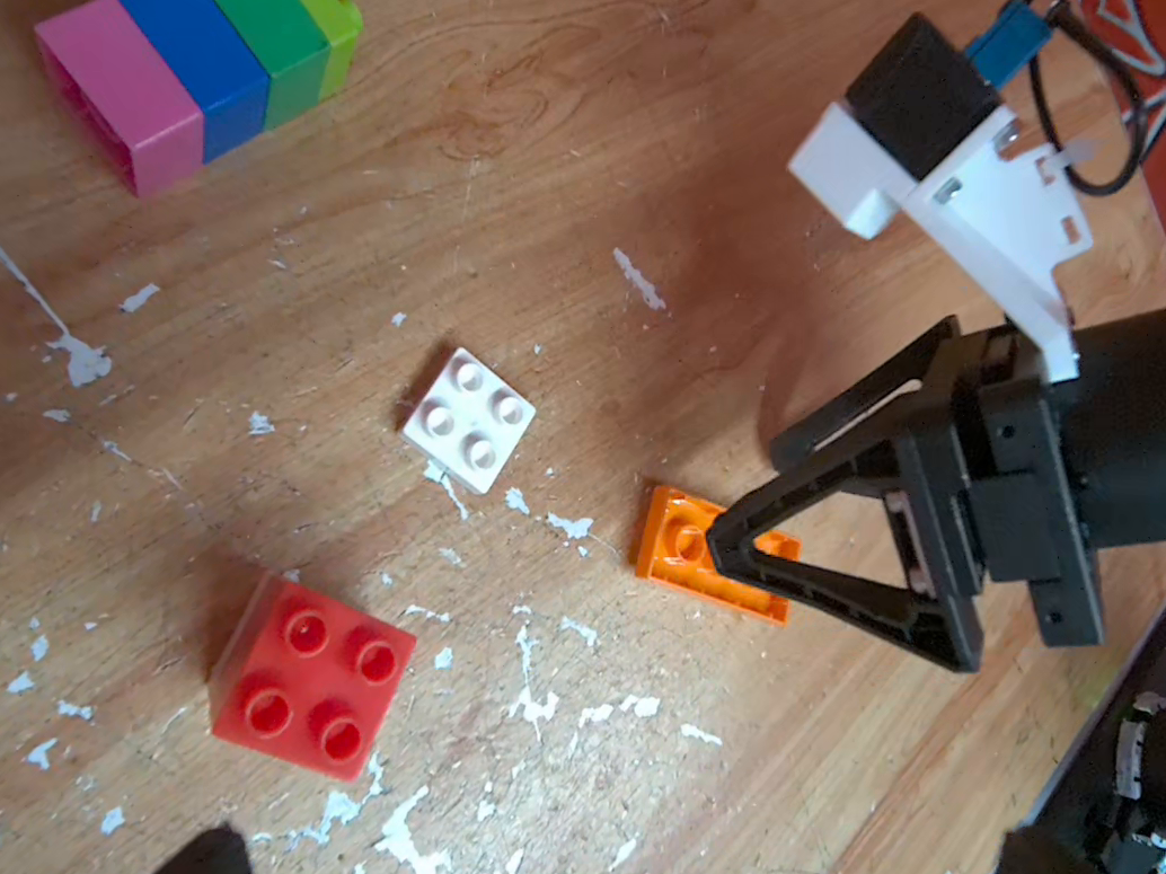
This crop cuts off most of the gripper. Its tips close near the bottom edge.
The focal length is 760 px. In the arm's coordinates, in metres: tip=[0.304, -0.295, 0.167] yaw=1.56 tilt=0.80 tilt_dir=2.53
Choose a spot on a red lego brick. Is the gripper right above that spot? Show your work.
Red lego brick: at (310, 680)
Spot straight below the gripper: (367, 697)
Gap right in the picture ≈ -0.024 m
Gap up in the picture ≈ 0.013 m
Picture right, in the arm's axes = (cos(yaw), sin(yaw)) = (cos(1.56), sin(1.56)) = (0.011, 1.000)
Picture up, in the arm's axes = (-sin(yaw), cos(yaw)) = (-1.000, 0.011)
Move = gap right * picture right + gap up * picture up = -0.024 * (0.011, 1.000) + 0.013 * (-1.000, 0.011) = (-0.013, -0.024) m
New position = tip + move = (0.304, -0.295) + (-0.013, -0.024) = (0.291, -0.319) m
Length of the move = sqrt((-0.013)^2 + (-0.024)^2) = 0.027 m
Lined up (within 0.02 m)? 0.027 >= 0.02, so no
